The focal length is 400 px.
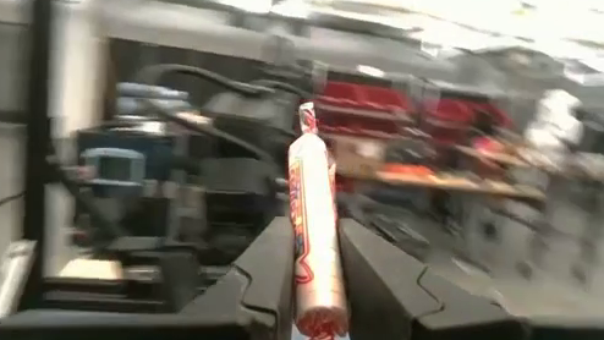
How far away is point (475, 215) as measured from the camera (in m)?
3.814

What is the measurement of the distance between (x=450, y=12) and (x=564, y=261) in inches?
111.91

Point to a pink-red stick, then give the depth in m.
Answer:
[309, 207], 0.105 m

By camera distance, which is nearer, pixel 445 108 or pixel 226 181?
pixel 226 181

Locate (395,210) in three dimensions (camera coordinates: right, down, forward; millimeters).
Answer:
(924, 409, 4036)

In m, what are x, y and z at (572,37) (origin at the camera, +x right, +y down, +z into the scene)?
(2.944, -1.449, 4.462)

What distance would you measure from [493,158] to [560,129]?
590mm

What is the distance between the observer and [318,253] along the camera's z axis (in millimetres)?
94

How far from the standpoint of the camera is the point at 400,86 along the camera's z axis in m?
4.606

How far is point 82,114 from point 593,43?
563.7cm

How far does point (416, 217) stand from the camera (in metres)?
4.274

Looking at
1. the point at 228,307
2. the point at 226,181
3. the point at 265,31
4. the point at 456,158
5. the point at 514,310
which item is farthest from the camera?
the point at 265,31

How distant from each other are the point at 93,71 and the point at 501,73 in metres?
4.630

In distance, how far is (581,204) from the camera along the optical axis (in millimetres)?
4113

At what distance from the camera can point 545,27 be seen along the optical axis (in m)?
4.464

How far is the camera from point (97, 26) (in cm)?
425.4

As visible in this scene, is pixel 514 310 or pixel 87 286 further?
pixel 514 310

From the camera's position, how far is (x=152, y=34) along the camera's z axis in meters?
4.353
